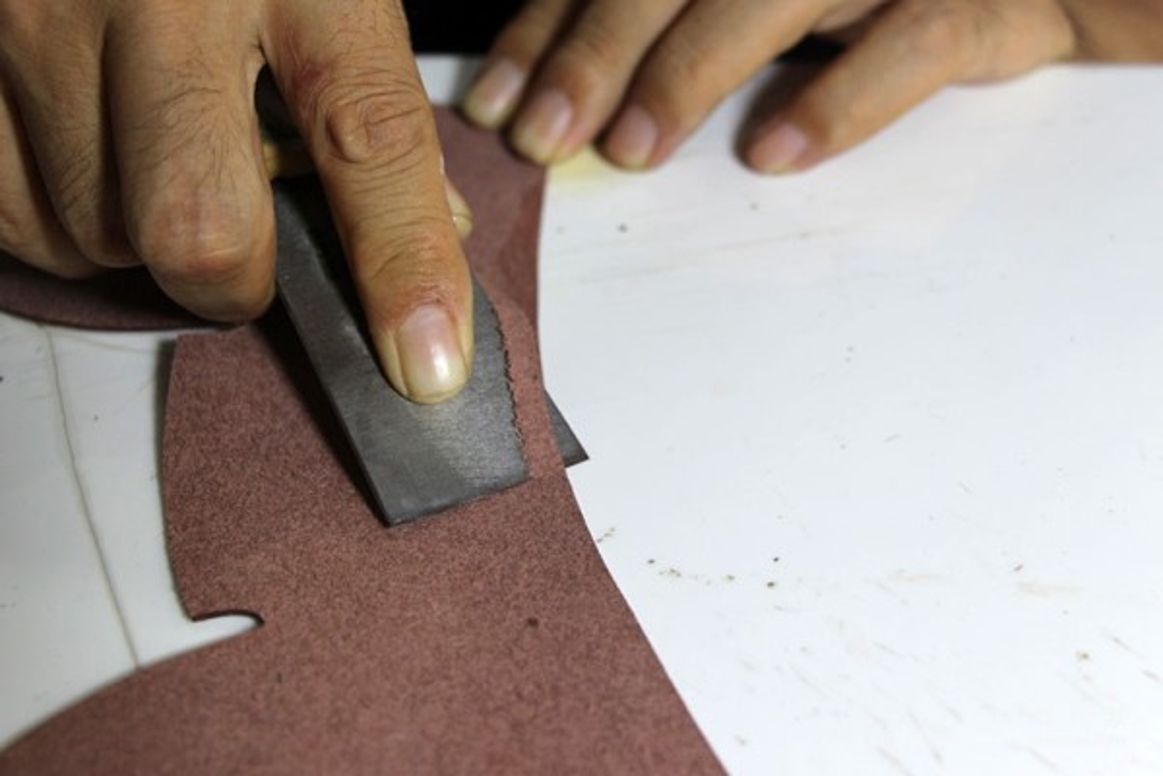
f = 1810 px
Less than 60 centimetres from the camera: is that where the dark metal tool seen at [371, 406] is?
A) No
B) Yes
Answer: B)
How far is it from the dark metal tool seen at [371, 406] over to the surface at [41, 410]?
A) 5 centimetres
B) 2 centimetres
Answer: A)
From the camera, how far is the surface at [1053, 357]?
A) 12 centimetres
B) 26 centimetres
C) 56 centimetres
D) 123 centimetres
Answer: B)
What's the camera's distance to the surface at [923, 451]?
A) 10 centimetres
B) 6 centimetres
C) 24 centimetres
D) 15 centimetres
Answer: C)
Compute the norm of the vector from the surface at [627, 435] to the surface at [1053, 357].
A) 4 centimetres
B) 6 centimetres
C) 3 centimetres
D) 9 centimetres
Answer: B)
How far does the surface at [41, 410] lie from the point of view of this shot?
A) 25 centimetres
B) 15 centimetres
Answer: A)
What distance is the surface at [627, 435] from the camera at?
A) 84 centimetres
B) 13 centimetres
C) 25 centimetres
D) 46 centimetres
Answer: C)
